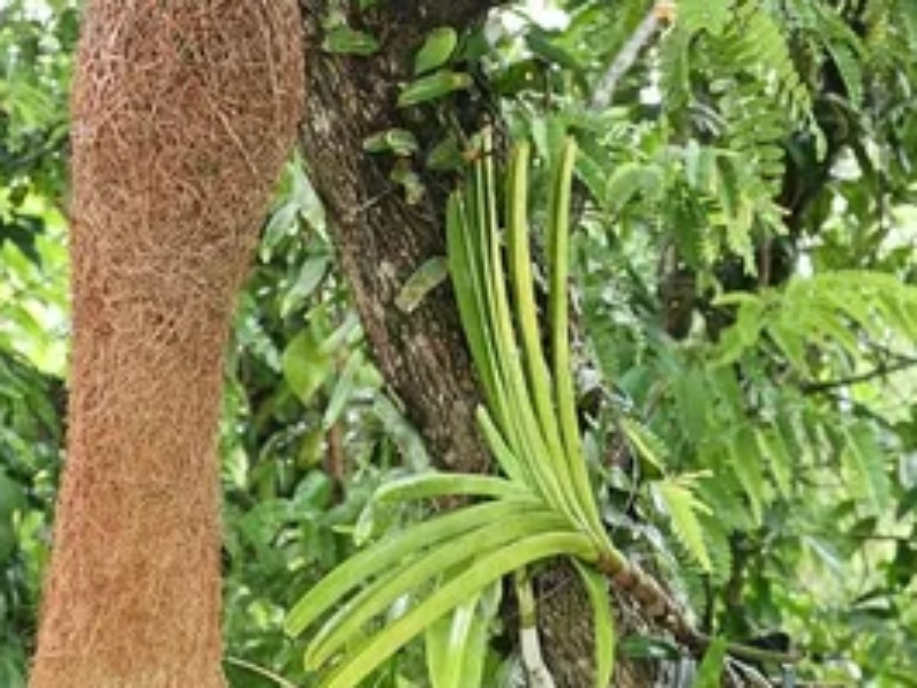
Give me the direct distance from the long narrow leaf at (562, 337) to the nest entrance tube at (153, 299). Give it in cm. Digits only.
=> 31.8
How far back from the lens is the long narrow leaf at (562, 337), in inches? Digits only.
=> 74.8
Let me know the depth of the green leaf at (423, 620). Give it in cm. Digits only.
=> 177.2
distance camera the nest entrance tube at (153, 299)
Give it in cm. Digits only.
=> 168.5
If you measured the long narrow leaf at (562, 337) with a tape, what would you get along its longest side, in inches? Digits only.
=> 9.6
